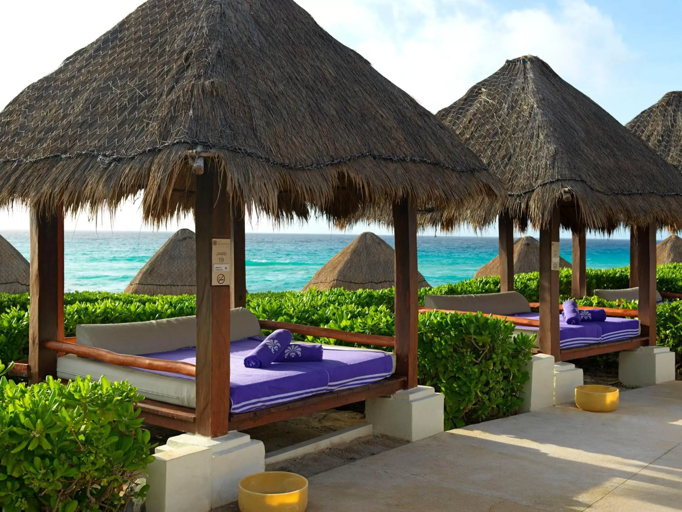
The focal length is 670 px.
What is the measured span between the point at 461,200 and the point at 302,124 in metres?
1.48

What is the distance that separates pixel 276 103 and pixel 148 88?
0.77m

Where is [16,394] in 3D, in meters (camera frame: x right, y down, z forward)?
(-1.45, 0.62, 3.00)

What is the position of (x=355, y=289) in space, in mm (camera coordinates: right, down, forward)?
(308, 705, 14039)

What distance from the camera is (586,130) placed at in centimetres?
738

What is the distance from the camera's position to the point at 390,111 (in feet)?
16.5

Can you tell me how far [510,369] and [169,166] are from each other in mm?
3624

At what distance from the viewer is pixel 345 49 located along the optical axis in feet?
17.9

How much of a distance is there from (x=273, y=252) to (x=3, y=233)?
3717 cm

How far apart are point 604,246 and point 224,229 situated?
233ft

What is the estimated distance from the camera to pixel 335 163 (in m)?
4.14

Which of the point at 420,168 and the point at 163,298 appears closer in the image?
the point at 420,168

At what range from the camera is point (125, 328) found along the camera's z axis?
496cm

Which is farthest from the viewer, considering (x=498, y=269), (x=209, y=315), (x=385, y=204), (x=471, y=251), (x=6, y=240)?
(x=471, y=251)

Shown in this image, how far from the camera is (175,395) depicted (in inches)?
155

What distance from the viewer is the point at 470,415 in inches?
222

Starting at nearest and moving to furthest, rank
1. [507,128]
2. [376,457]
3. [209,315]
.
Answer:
[209,315], [376,457], [507,128]

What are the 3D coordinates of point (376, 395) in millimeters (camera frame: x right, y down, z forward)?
(253, 989, 4793)

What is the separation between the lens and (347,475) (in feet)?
13.2

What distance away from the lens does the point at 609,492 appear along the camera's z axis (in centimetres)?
383

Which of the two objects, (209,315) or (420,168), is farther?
(420,168)

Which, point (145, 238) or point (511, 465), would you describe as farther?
point (145, 238)

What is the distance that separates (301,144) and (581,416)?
3.49 meters
